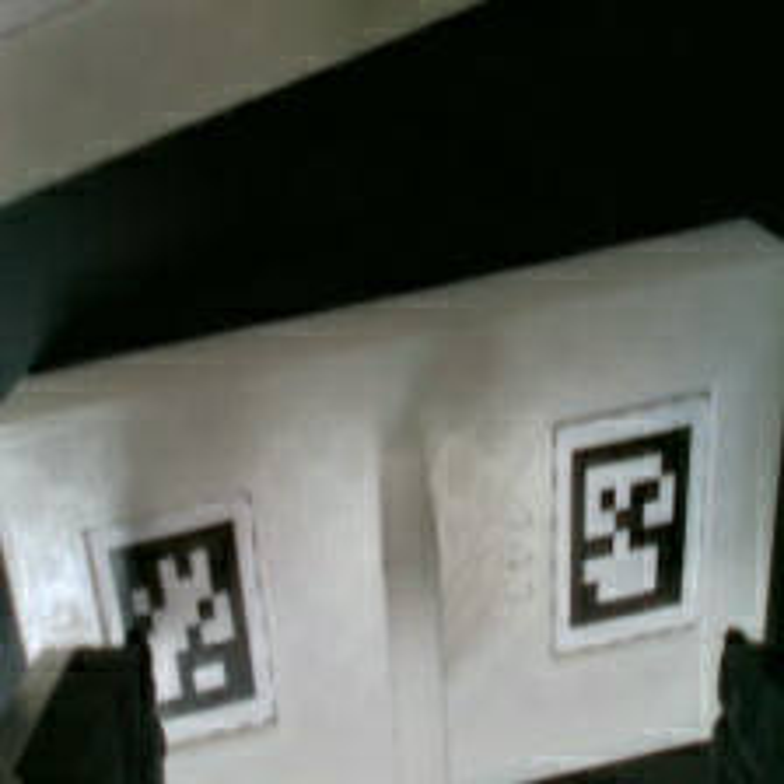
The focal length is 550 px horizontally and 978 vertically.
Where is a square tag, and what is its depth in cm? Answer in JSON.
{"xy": [631, 484], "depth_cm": 9.1}
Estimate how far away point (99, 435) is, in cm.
8.4
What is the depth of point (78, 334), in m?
0.09
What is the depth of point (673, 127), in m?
0.09
